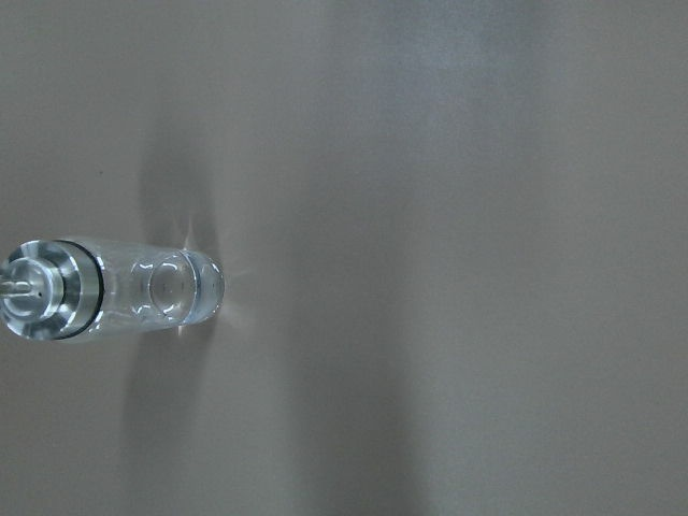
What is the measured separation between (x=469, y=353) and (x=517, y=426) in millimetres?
64

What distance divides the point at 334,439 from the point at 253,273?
0.480 ft

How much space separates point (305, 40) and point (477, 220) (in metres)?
0.201

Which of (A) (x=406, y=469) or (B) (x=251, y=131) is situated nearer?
(A) (x=406, y=469)

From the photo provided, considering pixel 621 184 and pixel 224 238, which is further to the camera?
pixel 224 238

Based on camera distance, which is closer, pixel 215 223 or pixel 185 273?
pixel 185 273

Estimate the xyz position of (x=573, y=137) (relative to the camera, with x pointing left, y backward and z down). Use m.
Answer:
(-0.170, -0.370, -0.089)

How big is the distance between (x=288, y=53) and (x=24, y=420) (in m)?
0.389

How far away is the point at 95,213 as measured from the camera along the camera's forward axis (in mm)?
428

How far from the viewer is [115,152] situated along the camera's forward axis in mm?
427

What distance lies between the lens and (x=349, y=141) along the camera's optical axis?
0.396 m

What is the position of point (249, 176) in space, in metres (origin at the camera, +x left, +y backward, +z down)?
(0.078, -0.407, -0.065)

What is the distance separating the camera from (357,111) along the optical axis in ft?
1.298

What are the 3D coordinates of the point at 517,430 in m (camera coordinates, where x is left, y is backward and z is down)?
(-0.128, -0.369, 0.129)

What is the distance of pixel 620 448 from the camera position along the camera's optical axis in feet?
1.175

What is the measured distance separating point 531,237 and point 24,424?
0.453m

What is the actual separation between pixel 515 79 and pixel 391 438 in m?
0.290

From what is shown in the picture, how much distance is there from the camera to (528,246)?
0.372m

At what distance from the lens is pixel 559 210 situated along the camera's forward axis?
370mm

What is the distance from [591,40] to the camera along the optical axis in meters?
0.370

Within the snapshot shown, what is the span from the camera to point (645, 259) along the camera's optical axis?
360 millimetres
